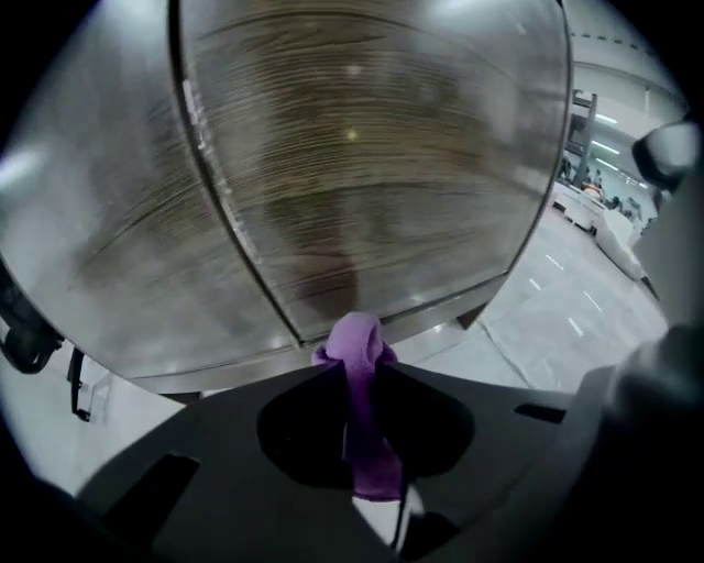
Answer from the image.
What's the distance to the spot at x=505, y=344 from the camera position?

464 mm.

